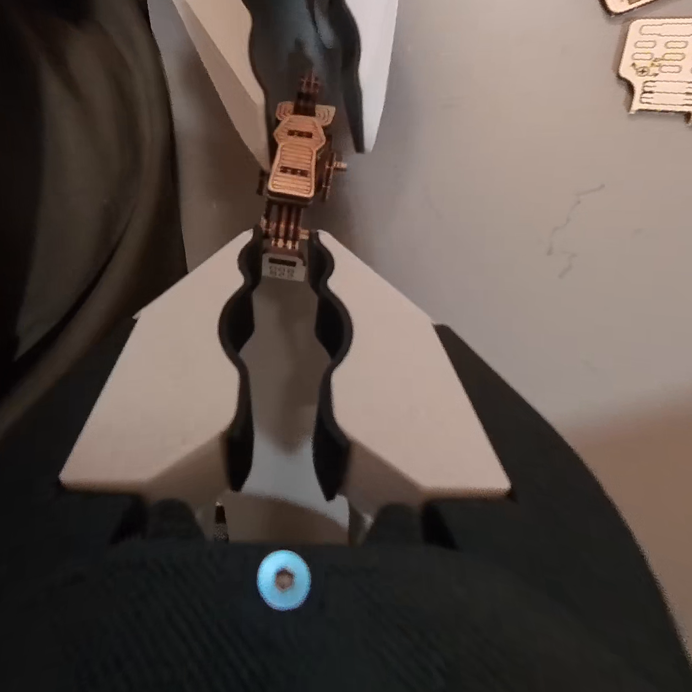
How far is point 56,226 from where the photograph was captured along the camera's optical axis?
182 mm

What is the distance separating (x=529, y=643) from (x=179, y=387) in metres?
0.058

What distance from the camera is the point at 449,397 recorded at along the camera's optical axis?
83 mm

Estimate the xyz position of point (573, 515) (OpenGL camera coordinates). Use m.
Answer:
(0.030, -0.022, -0.069)

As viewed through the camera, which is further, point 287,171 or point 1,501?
point 287,171

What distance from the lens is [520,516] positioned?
0.225ft

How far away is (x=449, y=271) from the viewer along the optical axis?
186 mm

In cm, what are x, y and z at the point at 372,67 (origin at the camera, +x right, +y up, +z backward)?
(0.9, 9.5, -14.0)

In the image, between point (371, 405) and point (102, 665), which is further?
point (371, 405)

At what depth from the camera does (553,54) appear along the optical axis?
0.564 ft

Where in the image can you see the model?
[296,168]

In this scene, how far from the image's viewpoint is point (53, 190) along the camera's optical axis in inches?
7.04

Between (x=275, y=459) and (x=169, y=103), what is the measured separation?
199mm

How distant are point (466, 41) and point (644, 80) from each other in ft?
0.221

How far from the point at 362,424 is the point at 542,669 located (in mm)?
34

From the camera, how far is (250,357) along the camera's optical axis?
21.1 cm

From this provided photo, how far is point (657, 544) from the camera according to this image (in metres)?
0.173

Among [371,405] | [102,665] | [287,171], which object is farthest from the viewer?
[287,171]
